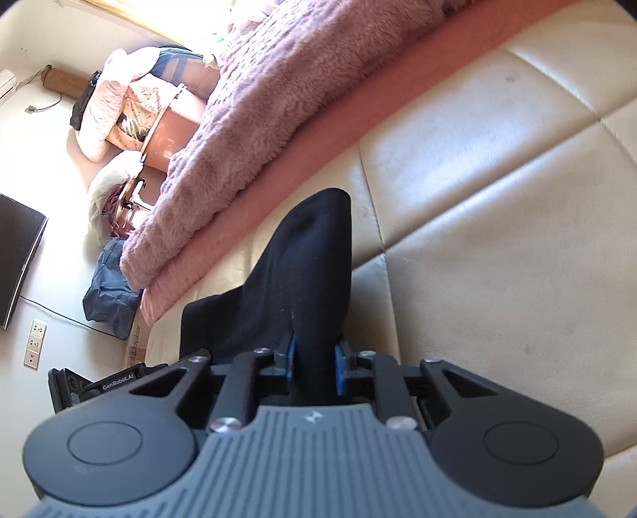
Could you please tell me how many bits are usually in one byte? Eight bits.
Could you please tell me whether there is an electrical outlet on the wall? Yes, there is.
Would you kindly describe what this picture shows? A gripper holds a piece of black fabric over a cream, quilted leather-like surface, with a fluffy pinkish blanket and a cluttered corner of a room beyond.
Who is nearer to the camera, the point at (x=423, y=181) or the point at (x=108, y=347)? Tell me briefly. Going with the point at (x=423, y=181).
Checking: how far is the point at pixel (x=498, y=239) from the point at (x=165, y=231)? Tell me briefly. Best guess: 557 mm.
The point at (x=538, y=150) or the point at (x=165, y=231): which one is farther away from the camera? Tell me briefly. the point at (x=165, y=231)
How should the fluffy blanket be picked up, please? Pinch a fold and lift gently.
